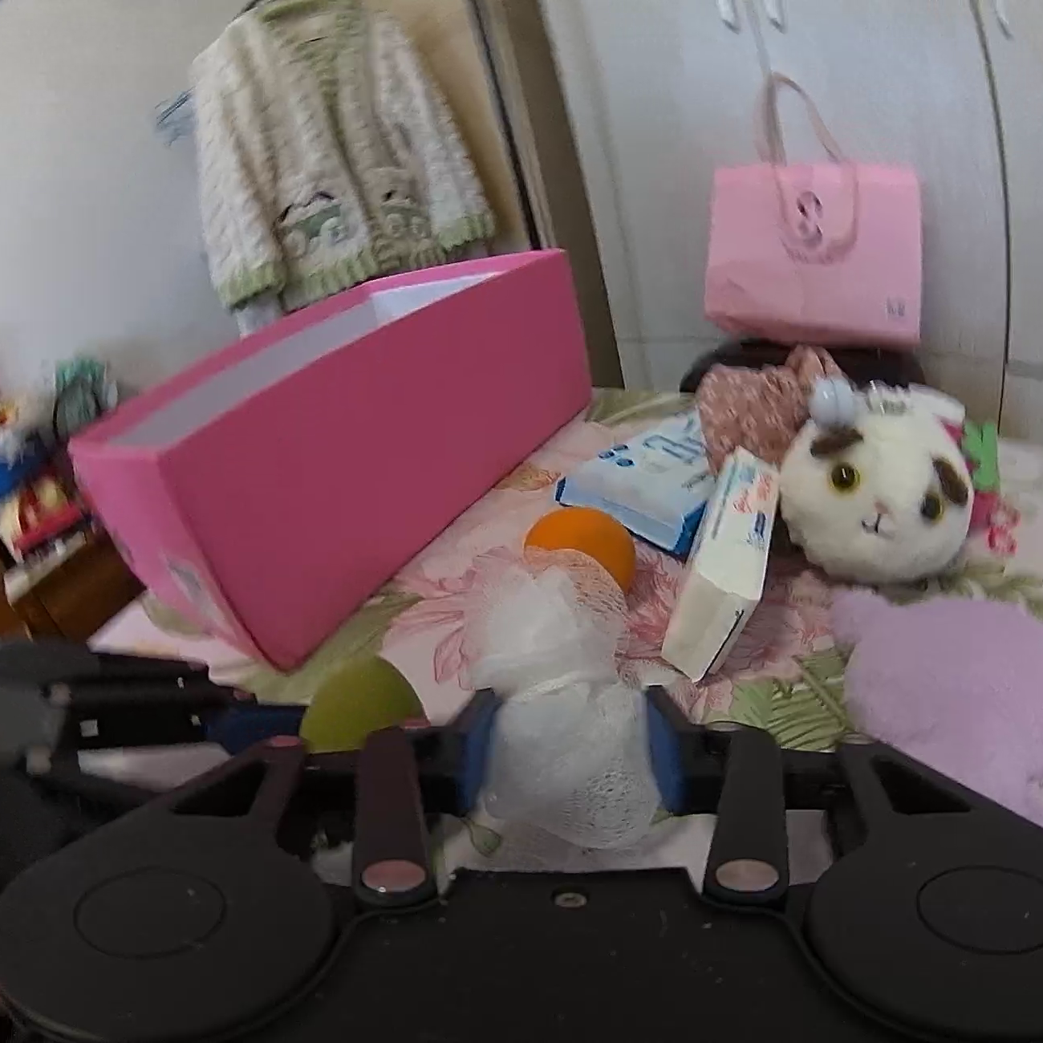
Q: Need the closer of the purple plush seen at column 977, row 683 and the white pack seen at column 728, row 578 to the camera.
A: The purple plush, by the look of it.
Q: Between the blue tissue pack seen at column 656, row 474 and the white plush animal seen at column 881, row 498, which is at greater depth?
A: The blue tissue pack is the more distant one.
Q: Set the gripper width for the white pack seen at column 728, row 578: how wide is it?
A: The white pack seen at column 728, row 578: about 24 millimeters.
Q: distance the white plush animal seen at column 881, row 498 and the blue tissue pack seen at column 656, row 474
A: roughly 115 millimeters
